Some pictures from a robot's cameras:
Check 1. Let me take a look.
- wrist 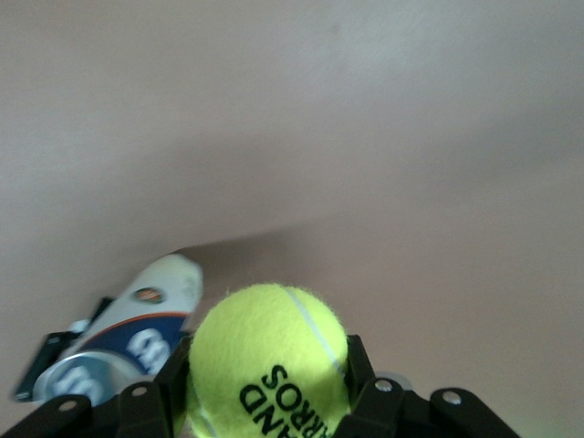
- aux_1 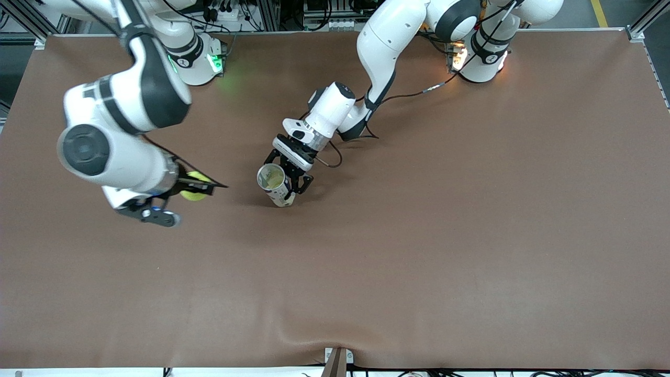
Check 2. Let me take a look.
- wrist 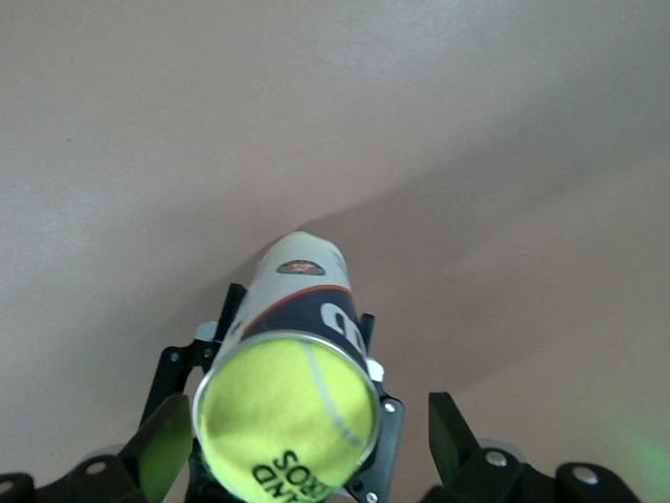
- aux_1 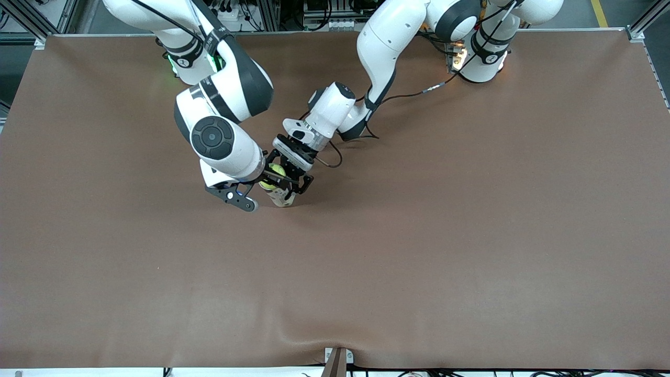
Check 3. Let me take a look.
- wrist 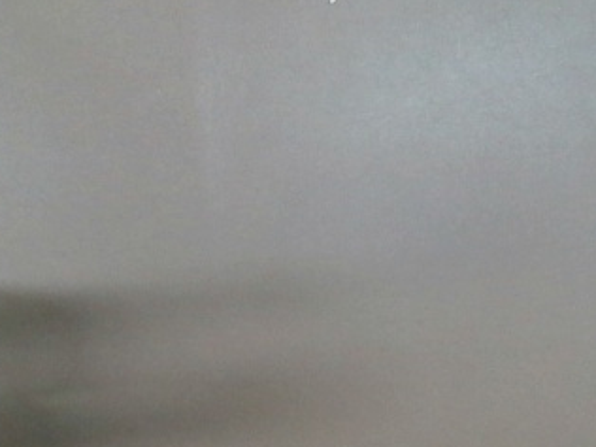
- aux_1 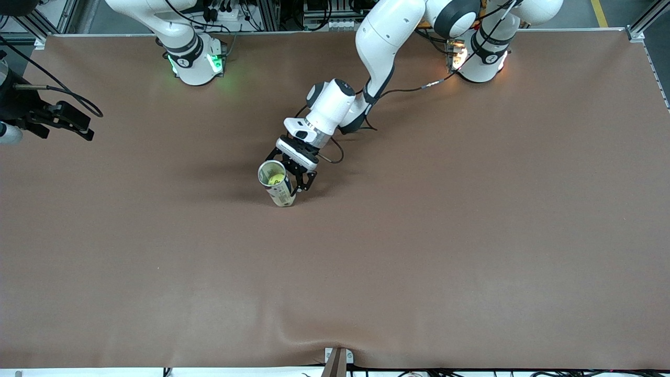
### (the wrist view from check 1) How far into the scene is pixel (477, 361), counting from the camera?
51.2 cm

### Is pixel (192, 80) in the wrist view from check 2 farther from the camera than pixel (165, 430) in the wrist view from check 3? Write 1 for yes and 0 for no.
0

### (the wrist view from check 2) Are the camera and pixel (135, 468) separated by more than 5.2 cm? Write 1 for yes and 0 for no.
1

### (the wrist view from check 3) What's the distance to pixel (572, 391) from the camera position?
58.5 cm

